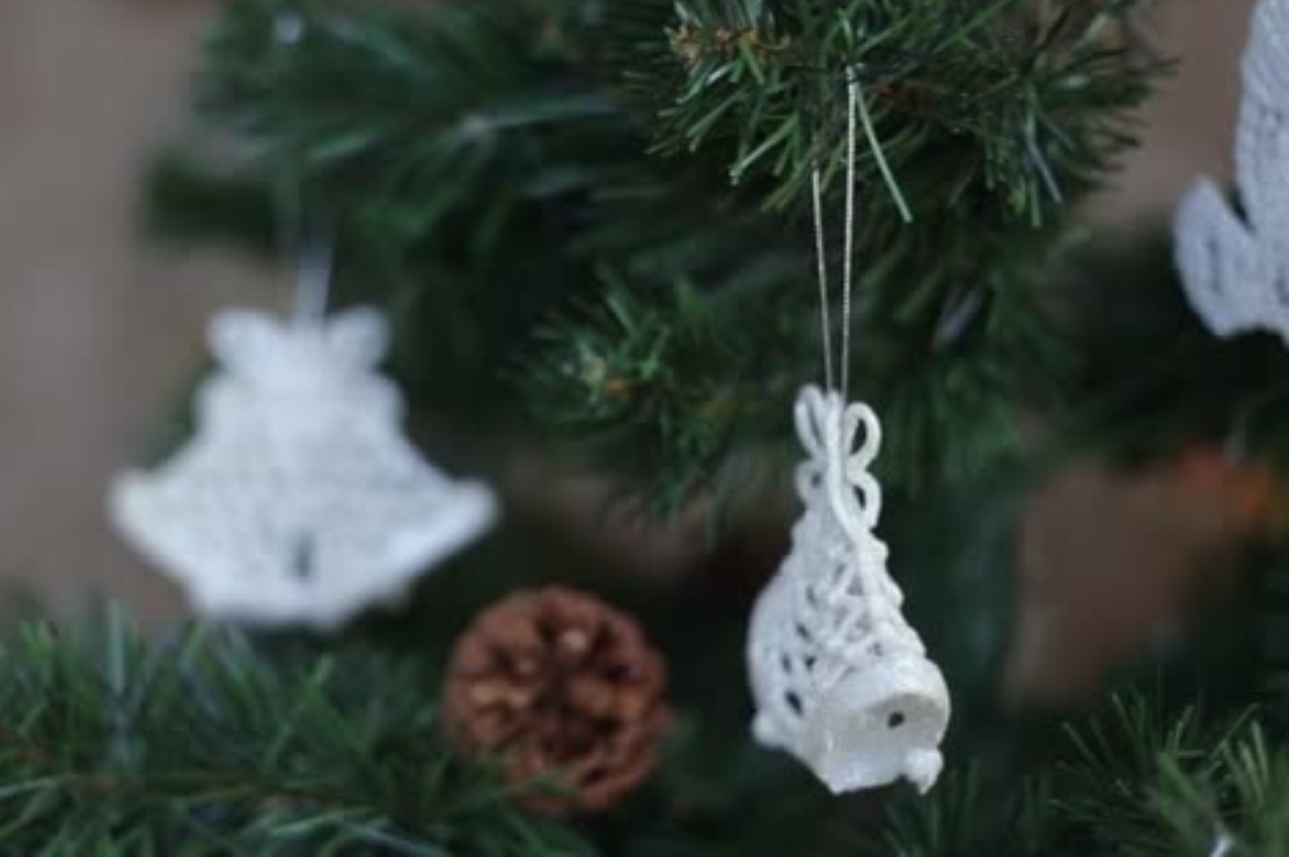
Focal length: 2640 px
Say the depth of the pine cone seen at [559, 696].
0.509 m
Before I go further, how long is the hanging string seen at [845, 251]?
0.054 m
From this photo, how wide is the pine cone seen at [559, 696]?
0.044 m
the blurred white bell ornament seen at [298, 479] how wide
0.075 m
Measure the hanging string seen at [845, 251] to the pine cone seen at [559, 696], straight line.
0.108 m
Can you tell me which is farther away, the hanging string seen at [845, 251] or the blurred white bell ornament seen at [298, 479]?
the blurred white bell ornament
